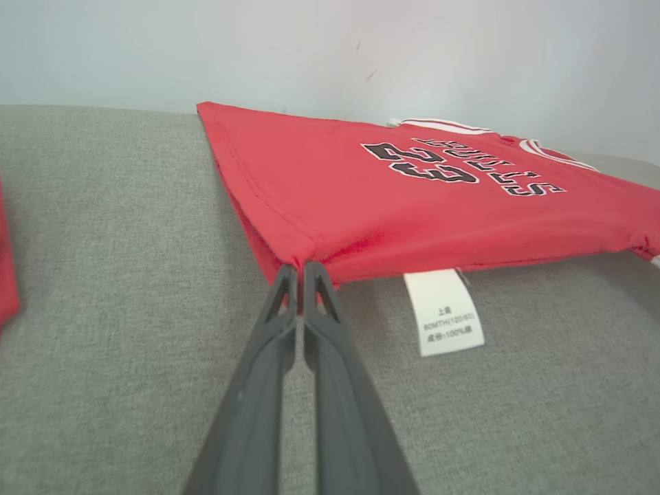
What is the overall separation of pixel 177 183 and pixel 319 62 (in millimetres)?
331

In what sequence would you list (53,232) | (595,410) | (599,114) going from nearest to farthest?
(53,232)
(595,410)
(599,114)

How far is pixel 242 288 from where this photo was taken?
17.2 centimetres

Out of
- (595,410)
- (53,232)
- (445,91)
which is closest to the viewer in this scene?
(53,232)

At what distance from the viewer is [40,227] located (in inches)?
6.44

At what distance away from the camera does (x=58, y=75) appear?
0.358 meters

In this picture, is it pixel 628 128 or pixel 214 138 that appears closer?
pixel 214 138

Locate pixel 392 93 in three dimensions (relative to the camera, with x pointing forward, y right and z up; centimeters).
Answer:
(52.1, 9.5, 23.8)

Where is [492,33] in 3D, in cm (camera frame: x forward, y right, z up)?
(49.4, 23.7, 31.3)

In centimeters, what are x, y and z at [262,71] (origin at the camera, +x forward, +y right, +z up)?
(43.5, -9.1, 23.9)

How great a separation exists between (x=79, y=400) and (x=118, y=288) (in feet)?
0.171

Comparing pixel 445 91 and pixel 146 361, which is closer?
pixel 146 361

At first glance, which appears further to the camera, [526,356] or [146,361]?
[526,356]

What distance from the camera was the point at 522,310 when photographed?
0.214 m

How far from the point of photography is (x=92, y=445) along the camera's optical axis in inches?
4.51

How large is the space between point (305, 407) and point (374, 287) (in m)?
0.077

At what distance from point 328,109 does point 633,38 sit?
1.769 feet

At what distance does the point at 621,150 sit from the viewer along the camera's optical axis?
2.580 ft

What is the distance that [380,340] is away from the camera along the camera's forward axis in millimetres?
174

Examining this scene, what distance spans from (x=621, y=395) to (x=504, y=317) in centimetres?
7.4

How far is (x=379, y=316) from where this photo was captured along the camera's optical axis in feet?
0.601

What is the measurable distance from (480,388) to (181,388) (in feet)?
0.465

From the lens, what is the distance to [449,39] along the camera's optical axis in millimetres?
482
